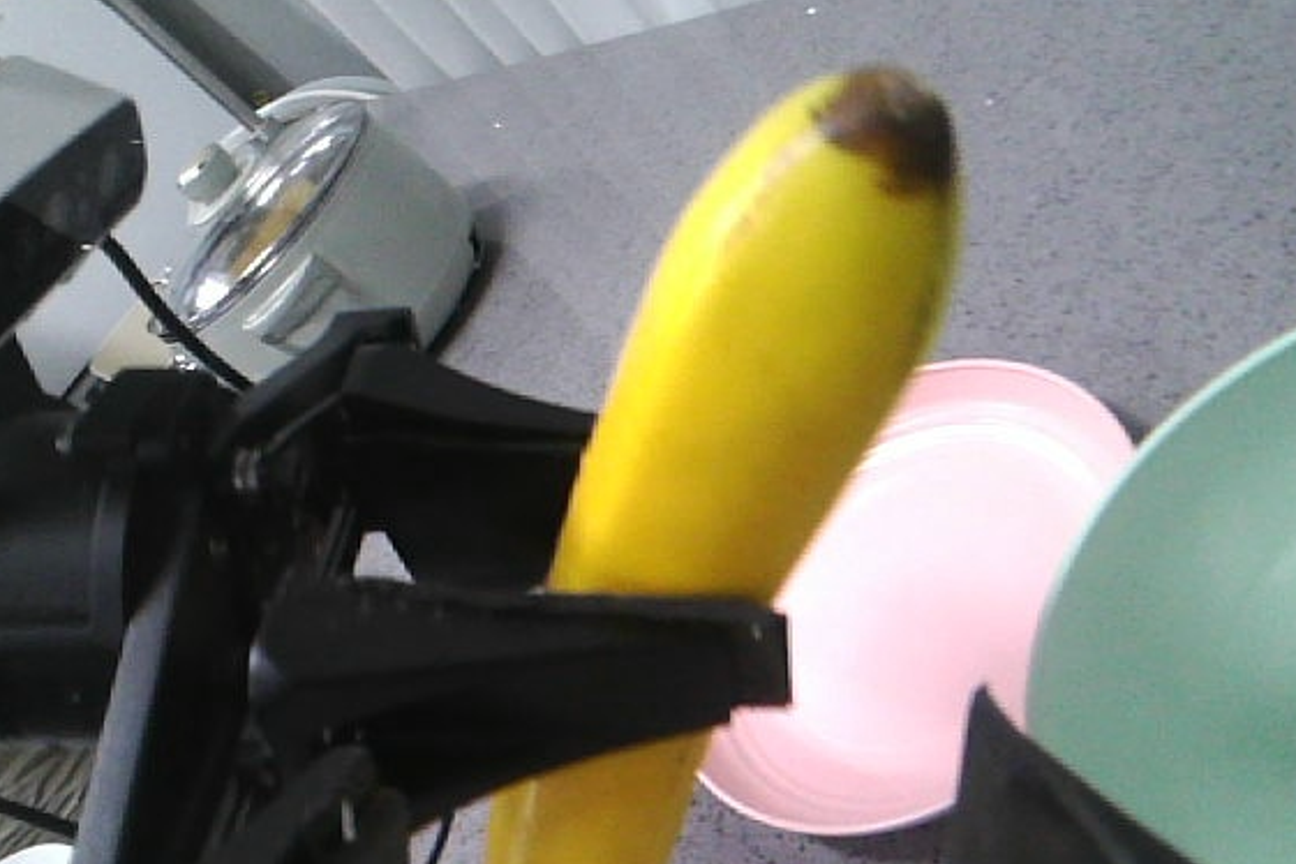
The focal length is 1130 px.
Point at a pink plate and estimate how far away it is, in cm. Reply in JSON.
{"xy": [915, 599], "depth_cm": 43.2}
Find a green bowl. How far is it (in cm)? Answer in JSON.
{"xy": [1213, 664], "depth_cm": 29.4}
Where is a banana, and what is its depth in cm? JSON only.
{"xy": [798, 292], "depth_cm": 13.3}
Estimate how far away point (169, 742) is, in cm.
16.9
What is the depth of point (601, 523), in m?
0.178
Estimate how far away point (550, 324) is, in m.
0.766
